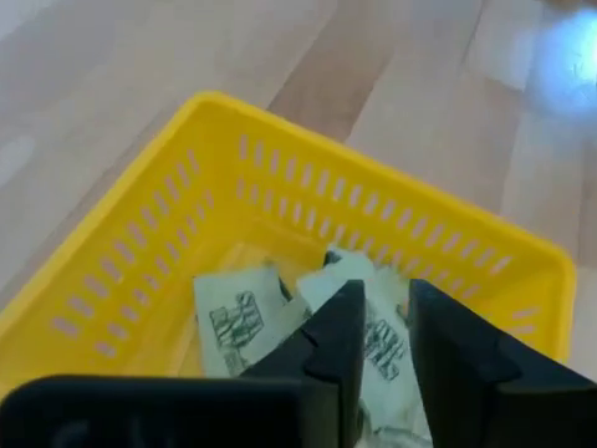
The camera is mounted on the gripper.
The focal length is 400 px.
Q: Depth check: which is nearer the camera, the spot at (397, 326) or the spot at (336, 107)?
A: the spot at (397, 326)
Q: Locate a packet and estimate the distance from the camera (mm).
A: (384, 355), 141 mm
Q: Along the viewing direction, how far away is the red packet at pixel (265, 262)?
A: red packet not visible
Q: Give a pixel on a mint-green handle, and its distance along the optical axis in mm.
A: mint-green handle not found
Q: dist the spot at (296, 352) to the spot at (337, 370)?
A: 8 mm
